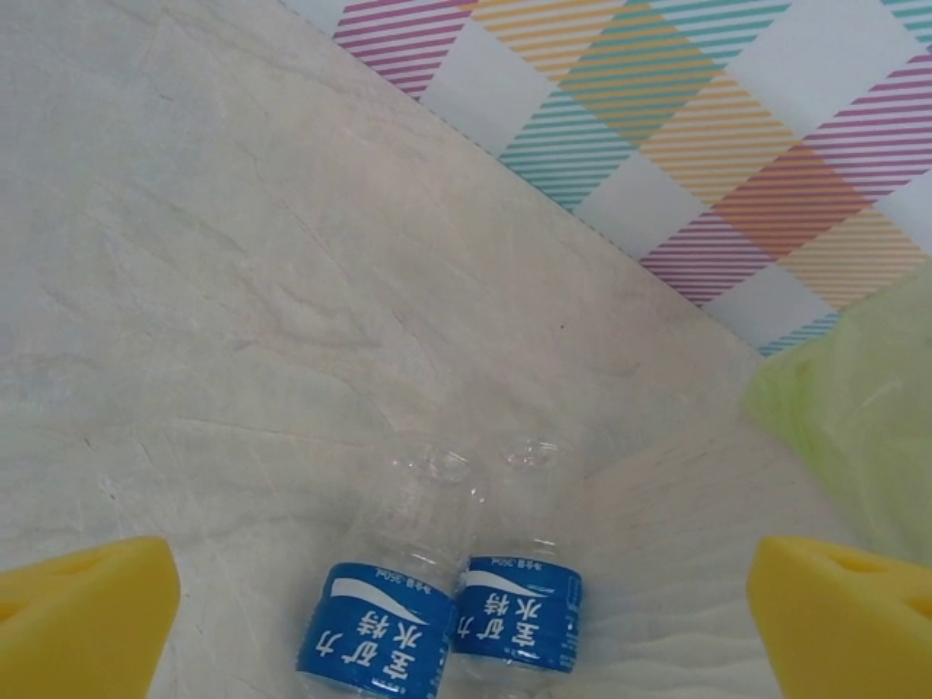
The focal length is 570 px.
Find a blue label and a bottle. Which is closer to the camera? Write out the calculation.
Blue label: at (376, 637), depth ≈ 23.2 cm
Bottle: at (516, 640), depth ≈ 26.6 cm
Compare the depths: 23.2 < 26.6
Closer to the camera: blue label
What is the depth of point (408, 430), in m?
0.351
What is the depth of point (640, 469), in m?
0.328
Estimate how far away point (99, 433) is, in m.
0.266
